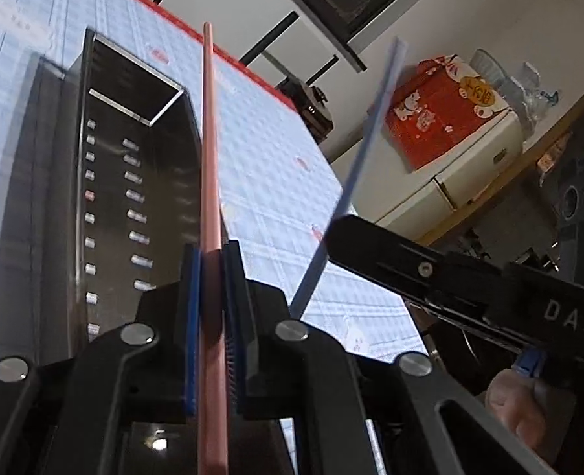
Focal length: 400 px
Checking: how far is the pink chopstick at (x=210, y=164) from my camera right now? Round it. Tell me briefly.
Relative to the camera, the pink chopstick at (x=210, y=164) sits at a depth of 6 inches.

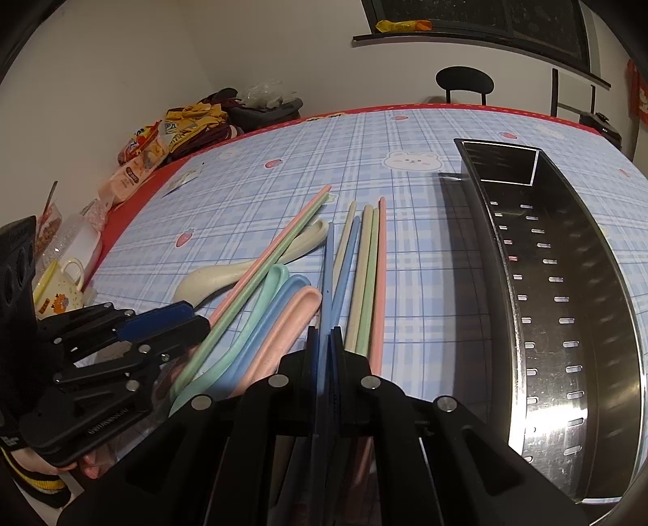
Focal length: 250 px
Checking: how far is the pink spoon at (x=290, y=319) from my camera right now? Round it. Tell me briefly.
Relative to the camera, the pink spoon at (x=290, y=319) sits at a depth of 6 inches.

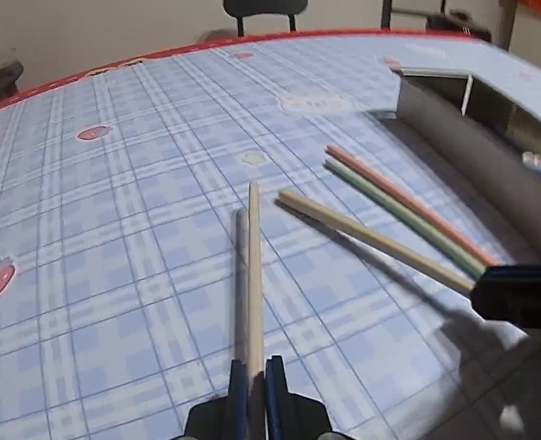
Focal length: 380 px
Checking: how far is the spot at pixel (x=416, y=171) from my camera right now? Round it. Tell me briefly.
Relative to the camera, the spot at pixel (x=416, y=171) sits at a depth of 10 inches.

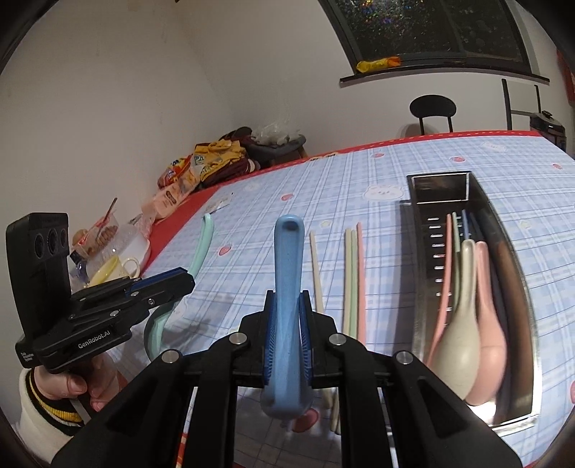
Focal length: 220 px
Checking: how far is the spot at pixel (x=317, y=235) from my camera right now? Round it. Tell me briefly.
Relative to the camera, the spot at pixel (x=317, y=235) sits at a depth of 12 inches.

